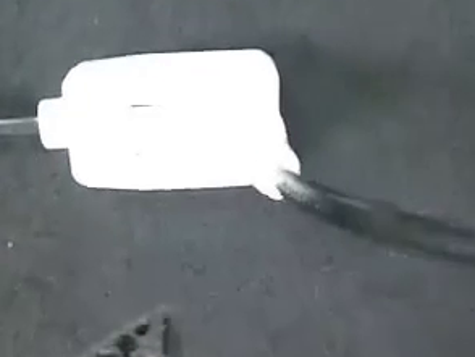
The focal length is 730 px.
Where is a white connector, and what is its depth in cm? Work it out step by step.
Location: (154, 121)
Opposite edges: (39, 125), (283, 125)
Size in pixels = 283 − 39 = 244 px
Real size ≈ 5.9 cm
Depth = focal length × real size ÷ size in pixels = 730 × 5.9 ÷ 244 = 17.7 cm
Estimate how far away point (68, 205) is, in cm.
19.8
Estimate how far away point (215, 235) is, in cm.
20.0
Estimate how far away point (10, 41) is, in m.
0.18
